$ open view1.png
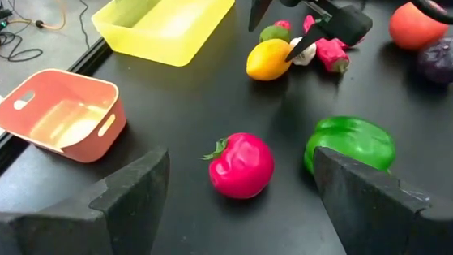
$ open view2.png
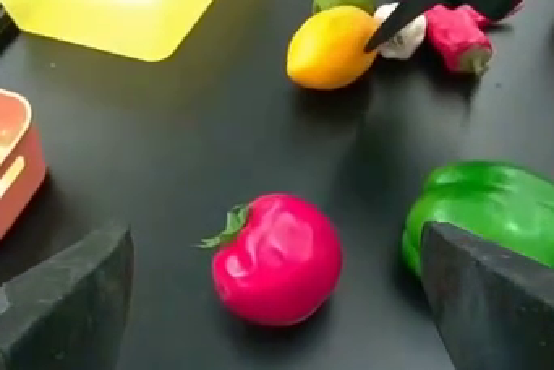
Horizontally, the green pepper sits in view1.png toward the right.
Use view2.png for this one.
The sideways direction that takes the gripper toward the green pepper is right.
